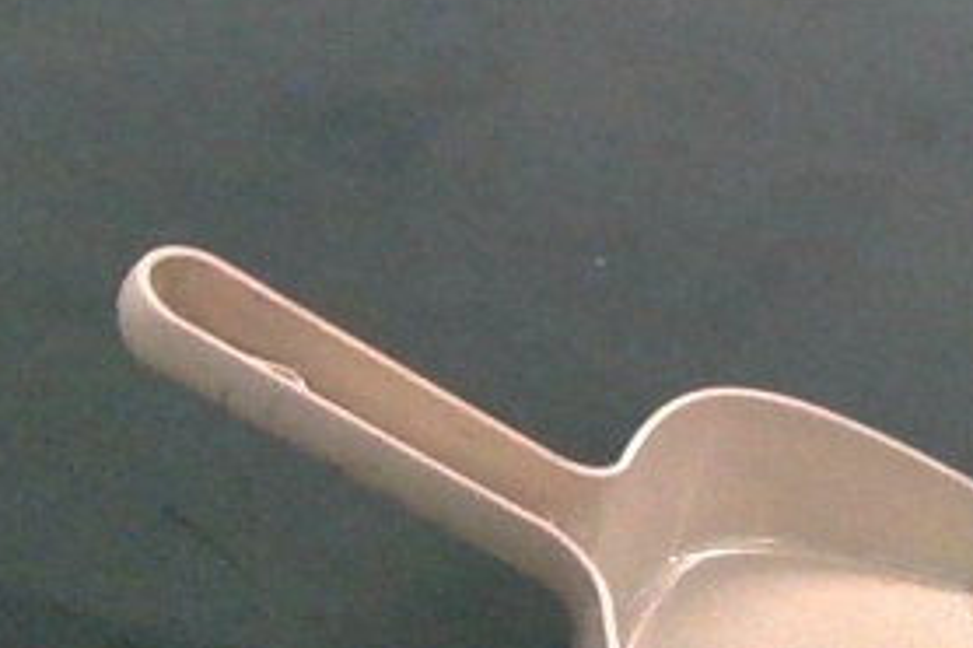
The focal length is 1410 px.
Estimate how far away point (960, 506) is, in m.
0.465
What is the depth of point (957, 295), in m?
0.726
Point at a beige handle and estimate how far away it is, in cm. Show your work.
Position in the image: (211, 327)
Opposite edges: (129, 282), (581, 534)
Size in the image = sqrt((581 - 129)**2 + (534 - 282)**2) = 518 px
Physical size ~ 12.9 cm
Distance from the camera = focal length * physical size / size in the image = 1410 * 12.9 / 518 = 35.1 cm
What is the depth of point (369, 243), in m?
0.590
